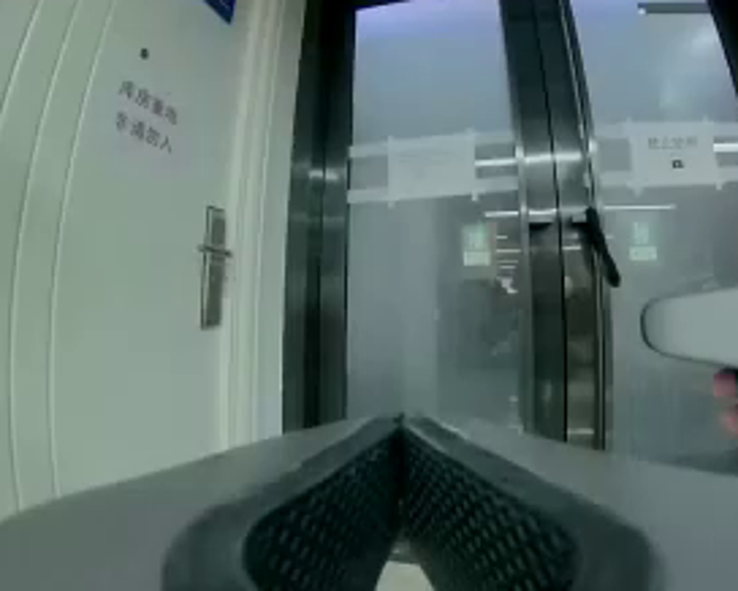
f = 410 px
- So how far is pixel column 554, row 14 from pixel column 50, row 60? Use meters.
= 1.62
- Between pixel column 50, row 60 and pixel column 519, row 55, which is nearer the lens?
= pixel column 50, row 60
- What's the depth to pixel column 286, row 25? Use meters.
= 1.31
